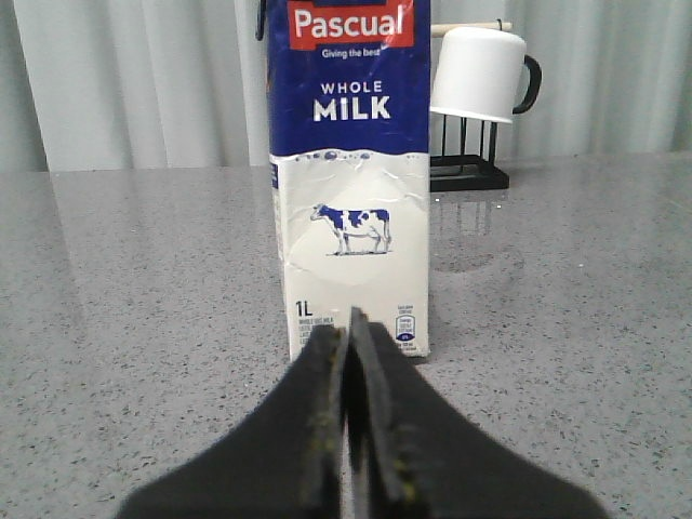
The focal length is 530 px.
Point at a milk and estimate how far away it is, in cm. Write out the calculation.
Position in the image: (349, 60)
Endpoints: (274, 178), (428, 178)
Size in the image = 428 - 274 = 154 px
Real size ≈ 7.4 cm
Distance = focal length · real size / size in the image = 530 · 7.4 / 154 = 25.5 cm
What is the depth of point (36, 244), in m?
0.49
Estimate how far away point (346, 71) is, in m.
0.24
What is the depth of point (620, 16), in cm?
70.8
